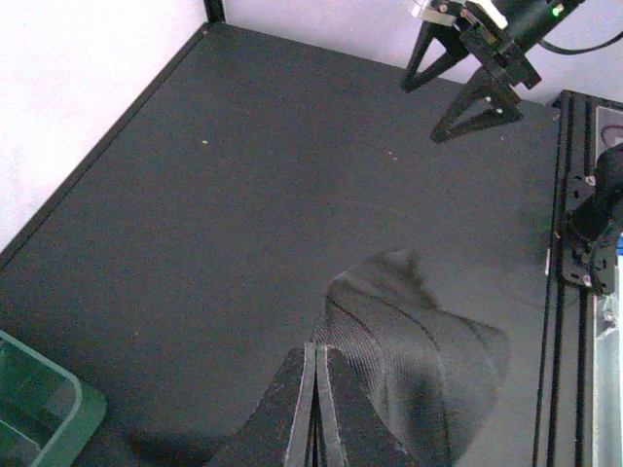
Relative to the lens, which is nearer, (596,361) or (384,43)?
(596,361)

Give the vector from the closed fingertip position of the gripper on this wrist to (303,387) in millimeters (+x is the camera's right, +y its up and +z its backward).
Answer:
(-2, 4, 22)

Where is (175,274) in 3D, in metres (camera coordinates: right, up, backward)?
(-0.185, -0.052, -0.516)

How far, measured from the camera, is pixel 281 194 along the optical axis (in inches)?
22.96

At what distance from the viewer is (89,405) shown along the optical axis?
0.369 metres

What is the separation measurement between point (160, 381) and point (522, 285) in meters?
0.484

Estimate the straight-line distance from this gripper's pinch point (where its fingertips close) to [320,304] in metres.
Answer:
0.408

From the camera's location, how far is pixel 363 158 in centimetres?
62.0

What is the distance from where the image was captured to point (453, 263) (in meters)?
0.532

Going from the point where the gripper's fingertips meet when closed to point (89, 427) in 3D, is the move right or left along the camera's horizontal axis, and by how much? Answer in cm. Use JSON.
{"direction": "left", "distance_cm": 22.8}

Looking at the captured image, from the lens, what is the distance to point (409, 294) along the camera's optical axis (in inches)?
20.04

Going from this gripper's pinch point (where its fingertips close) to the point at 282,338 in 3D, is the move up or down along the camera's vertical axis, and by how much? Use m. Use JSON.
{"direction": "down", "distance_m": 0.094}

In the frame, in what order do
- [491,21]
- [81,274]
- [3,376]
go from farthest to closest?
1. [81,274]
2. [3,376]
3. [491,21]

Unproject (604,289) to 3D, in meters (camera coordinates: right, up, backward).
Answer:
(0.392, -0.071, -0.505)

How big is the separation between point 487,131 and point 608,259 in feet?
0.892

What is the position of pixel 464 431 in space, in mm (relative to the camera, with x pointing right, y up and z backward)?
(172, -220, -427)

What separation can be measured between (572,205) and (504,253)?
0.471ft

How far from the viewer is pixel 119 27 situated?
2.041ft

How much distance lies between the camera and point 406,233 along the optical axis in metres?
0.554

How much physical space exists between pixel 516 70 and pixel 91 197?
0.576m

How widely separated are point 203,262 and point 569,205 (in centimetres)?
54.7

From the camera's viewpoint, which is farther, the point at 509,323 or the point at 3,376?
the point at 509,323

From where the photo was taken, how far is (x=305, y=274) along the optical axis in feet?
1.706

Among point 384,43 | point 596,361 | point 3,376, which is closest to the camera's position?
point 3,376

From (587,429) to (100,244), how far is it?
0.655 metres

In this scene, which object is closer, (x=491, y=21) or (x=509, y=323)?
(x=491, y=21)

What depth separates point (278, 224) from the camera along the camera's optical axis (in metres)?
0.557
